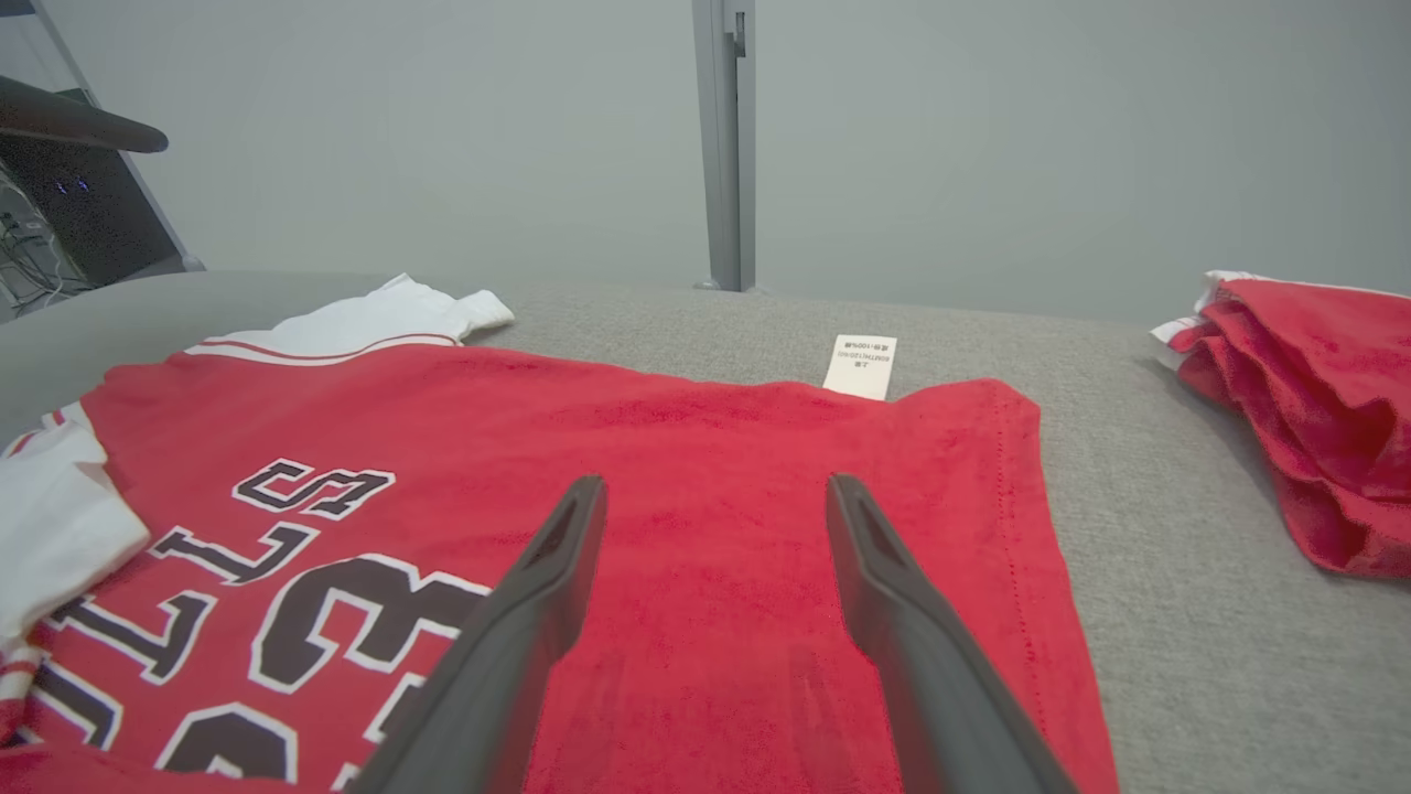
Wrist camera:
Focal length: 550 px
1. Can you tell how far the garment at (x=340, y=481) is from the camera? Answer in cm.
19cm.
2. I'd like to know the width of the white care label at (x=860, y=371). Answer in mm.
24mm.
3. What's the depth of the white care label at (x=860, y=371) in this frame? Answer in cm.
22cm.
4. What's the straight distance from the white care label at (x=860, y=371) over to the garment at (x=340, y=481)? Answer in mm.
201mm.
